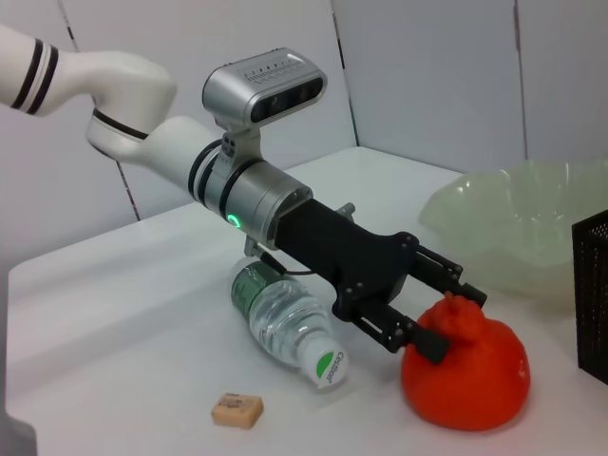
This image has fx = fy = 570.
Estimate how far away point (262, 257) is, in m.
0.53
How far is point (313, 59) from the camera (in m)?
0.96
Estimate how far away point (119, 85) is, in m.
0.45
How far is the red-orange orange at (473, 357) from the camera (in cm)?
36.7
